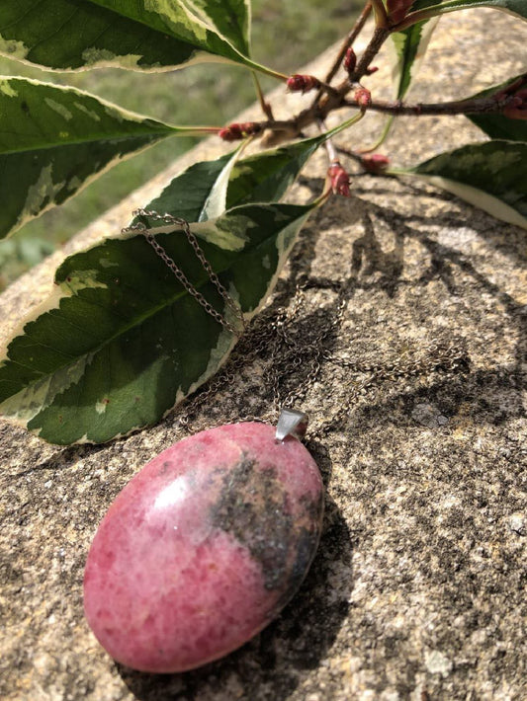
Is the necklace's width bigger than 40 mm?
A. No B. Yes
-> A.
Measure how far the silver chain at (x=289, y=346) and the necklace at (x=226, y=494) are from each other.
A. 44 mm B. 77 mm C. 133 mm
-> A.
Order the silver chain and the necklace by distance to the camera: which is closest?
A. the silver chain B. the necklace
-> B.
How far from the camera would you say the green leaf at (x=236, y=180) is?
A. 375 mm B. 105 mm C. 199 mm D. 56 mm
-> C.
